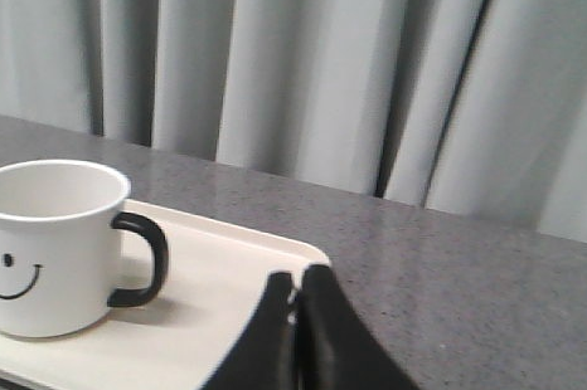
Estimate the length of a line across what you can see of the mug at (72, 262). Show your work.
Physical size ≈ 11.9 cm
Opposite edges: (59, 159), (82, 330)
Size in the image = √((82 − 59)² + (330 − 159)²) = 173 px
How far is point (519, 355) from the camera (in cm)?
43.4
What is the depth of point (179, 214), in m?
0.547
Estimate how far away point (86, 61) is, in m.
0.730
